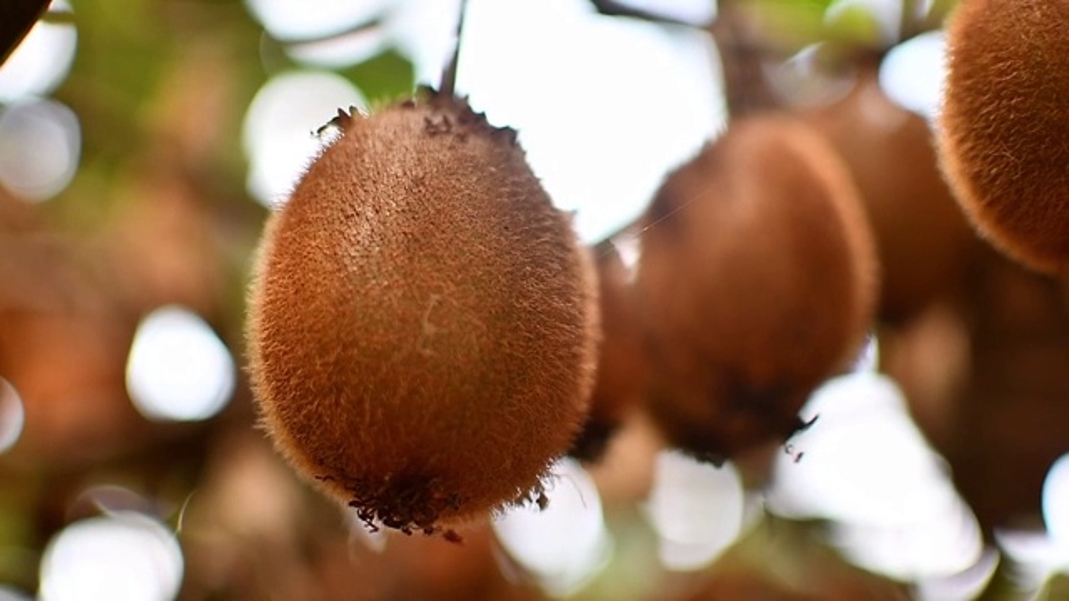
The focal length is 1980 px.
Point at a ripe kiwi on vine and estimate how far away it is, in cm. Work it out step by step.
Position in the image: (421, 321)
Endpoints: (415, 97), (431, 531)
Size in the image = sqrt((431 - 415)^2 + (531 - 97)^2) = 434 px
True size ≈ 6.4 cm
Distance = focal length * true size / size in the image = 1980 * 6.4 / 434 = 29.2 cm
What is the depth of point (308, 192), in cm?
30.5
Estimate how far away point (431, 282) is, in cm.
28.2
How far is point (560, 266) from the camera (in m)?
0.303
